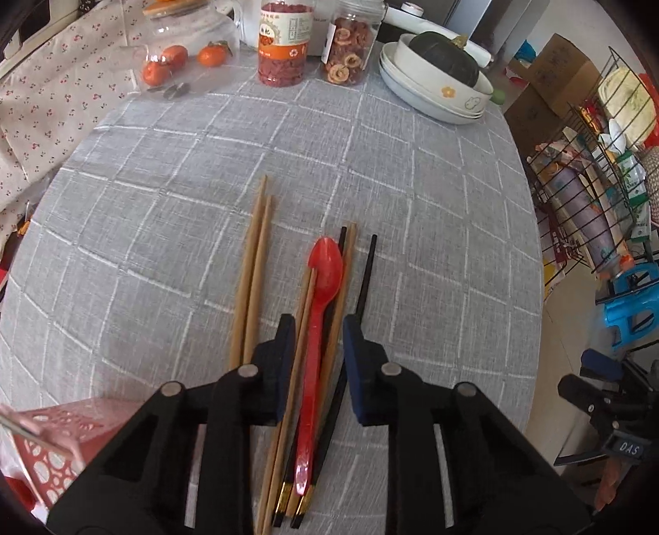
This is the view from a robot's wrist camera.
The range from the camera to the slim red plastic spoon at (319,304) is 16.8 cm.
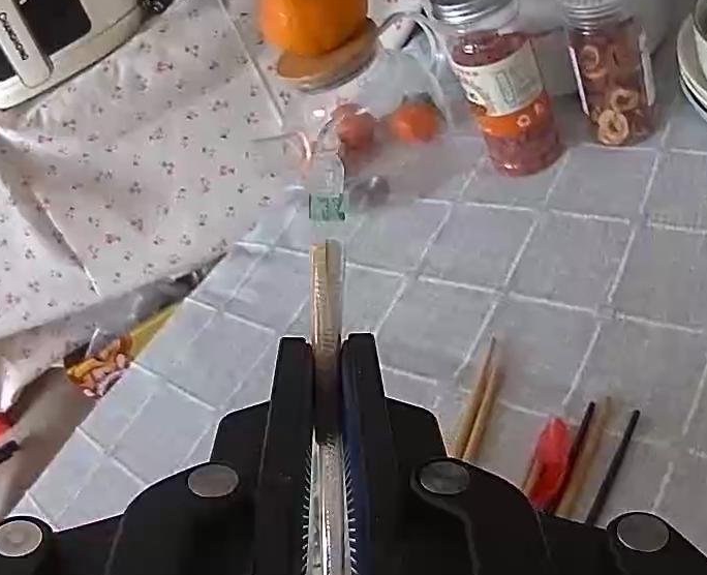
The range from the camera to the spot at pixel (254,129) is 70.5 cm.
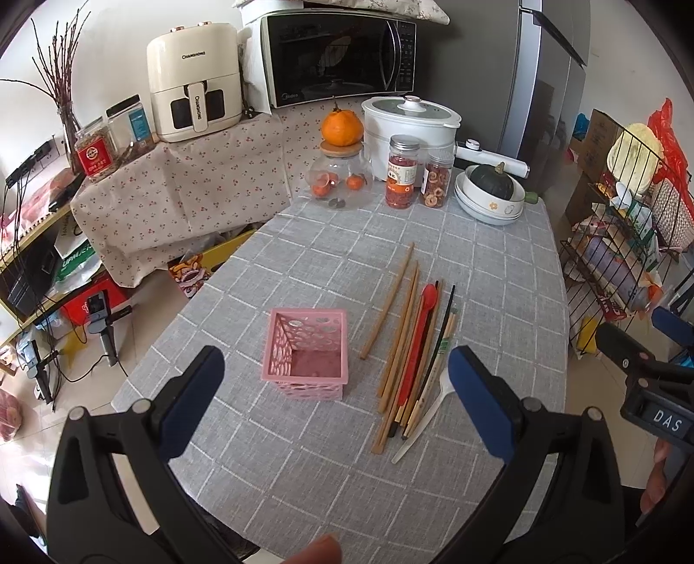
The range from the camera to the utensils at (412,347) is 33.2 cm.
